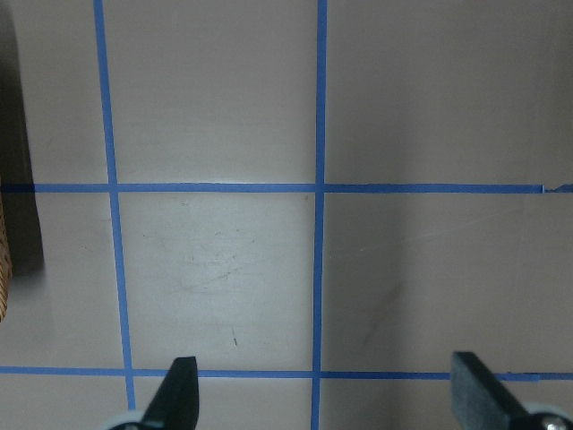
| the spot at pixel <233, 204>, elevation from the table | 0.0 centimetres |
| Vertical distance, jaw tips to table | 32.7 centimetres |
